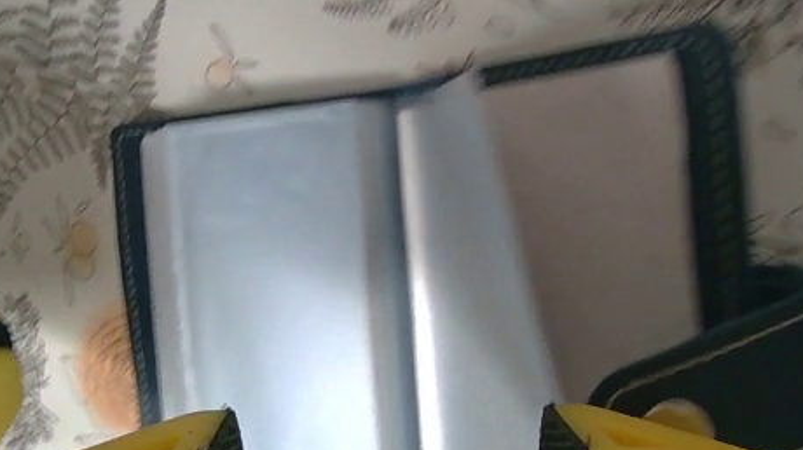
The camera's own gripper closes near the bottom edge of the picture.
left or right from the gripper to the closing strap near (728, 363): Right
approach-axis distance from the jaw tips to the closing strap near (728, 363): 12 millimeters
